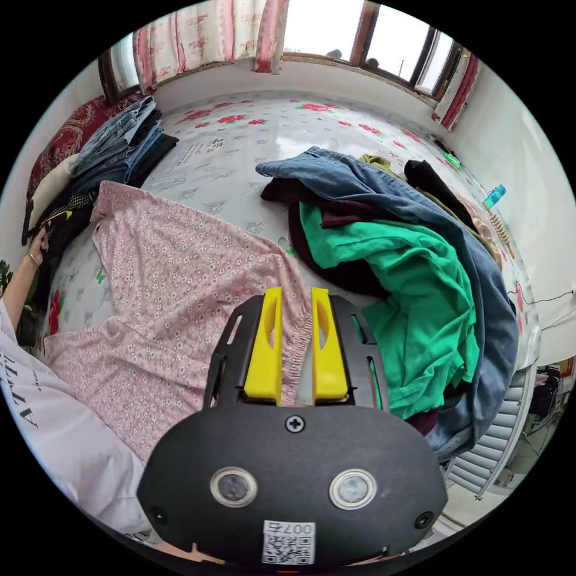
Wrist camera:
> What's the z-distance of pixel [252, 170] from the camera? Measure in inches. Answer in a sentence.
From the look of it, pixel [252, 170] is 16.8 inches from the camera.
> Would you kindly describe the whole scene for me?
A black gripper with yellow jaws is held over a broad surface with a white, flower-patterned cover, where various clothes are laid out or piled up. A pink floral garment is spread out in the middle, with a heap including green and blue clothes to the right and folded denim at the upper left. A person's arm reaches in from the left, and there are curtained windows at the back.
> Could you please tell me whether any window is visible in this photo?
Yes, there are windows at the top of the photo.
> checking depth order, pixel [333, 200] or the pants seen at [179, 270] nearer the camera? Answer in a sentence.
Comparing how far pixel [333, 200] and the pants seen at [179, 270] are from the camera, the nearer is pixel [333, 200].
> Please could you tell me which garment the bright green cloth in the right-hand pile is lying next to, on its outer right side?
The bright green cloth is lying next to a blue denim-like garment.
